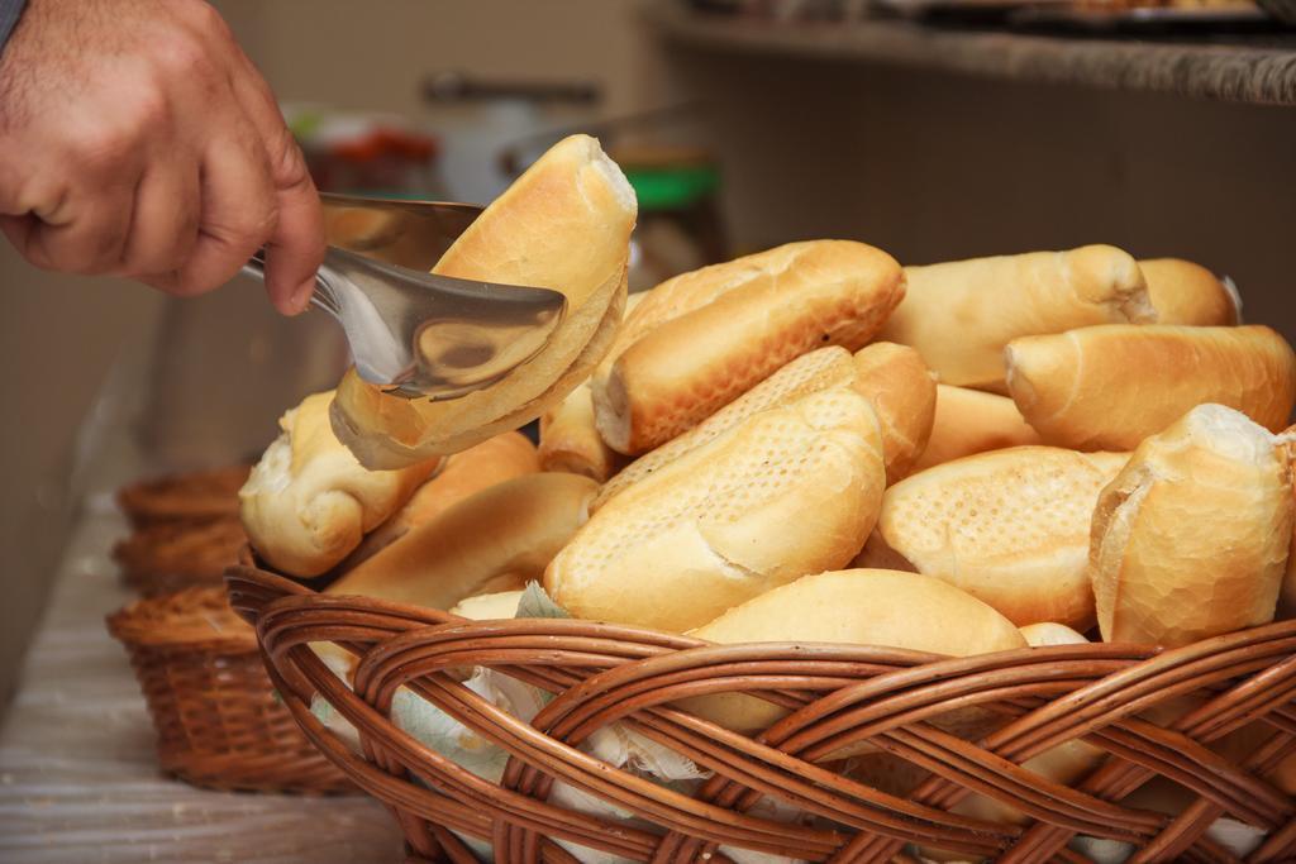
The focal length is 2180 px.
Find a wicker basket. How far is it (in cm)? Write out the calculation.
Position in the image: (217, 697)
Edge pixels: (139, 601), (291, 791)
Apparent size = sqrt((291 - 139)**2 + (791 - 601)**2) = 243 px
Actual size ~ 11.1 cm
Depth = focal length * actual size / apparent size = 2180 * 11.1 / 243 = 99.6 cm
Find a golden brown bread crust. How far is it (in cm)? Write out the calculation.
Position in the image: (732, 518)
Edge pixels: (560, 602), (878, 439)
Apparent size = sqrt((878 - 560)**2 + (602 - 439)**2) = 357 px
Actual size ~ 12.8 cm
Depth = focal length * actual size / apparent size = 2180 * 12.8 / 357 = 78.2 cm
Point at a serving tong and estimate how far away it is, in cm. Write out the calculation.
Position in the image: (418, 301)
Edge pixels: (260, 252), (527, 361)
Apparent size = sqrt((527 - 260)**2 + (361 - 252)**2) = 288 px
Actual size ~ 10.2 cm
Depth = focal length * actual size / apparent size = 2180 * 10.2 / 288 = 77.2 cm
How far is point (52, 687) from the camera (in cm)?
114.5
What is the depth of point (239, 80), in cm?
74.7
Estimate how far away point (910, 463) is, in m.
0.851
